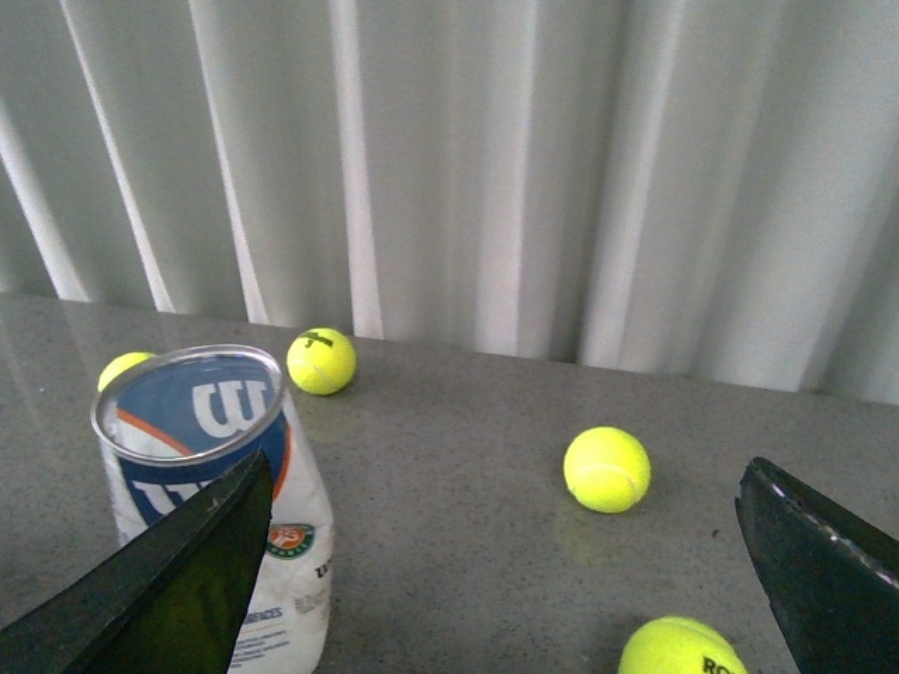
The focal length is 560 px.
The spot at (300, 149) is 0.221 m above the work surface.
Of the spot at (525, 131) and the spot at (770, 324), the spot at (770, 324) is lower.
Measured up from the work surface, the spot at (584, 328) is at 0.039 m.
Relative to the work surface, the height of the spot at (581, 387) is 0.000 m.
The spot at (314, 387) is 0.018 m above the work surface.
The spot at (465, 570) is 0.000 m above the work surface.
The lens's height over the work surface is 0.351 m.
